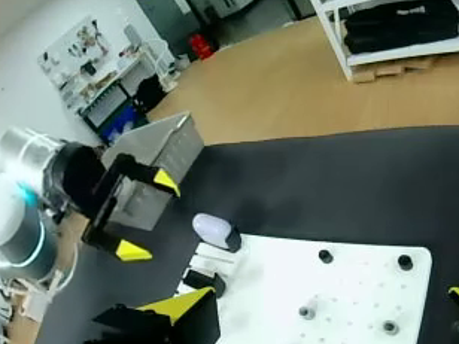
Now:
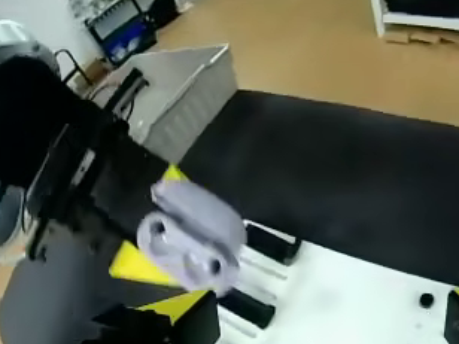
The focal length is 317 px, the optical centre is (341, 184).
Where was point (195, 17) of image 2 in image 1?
[181, 93]
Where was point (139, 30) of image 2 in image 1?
[130, 114]
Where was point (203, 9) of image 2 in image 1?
[187, 85]
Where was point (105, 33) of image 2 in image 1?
[99, 121]
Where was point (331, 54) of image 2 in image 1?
[308, 106]
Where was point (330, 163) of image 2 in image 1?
[265, 181]
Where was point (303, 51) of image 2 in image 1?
[282, 108]
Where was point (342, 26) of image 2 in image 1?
[314, 77]
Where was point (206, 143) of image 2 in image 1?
[183, 189]
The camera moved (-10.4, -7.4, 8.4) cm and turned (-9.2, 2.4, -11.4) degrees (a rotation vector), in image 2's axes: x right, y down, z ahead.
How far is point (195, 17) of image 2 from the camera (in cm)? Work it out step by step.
Same point in image 1: (181, 93)
Lens distortion: too large to triangulate
Depth by eye ≈ 310.9 cm
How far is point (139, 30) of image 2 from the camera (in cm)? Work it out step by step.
Same point in image 1: (130, 114)
Lens distortion: too large to triangulate
Depth by eye ≈ 288.0 cm
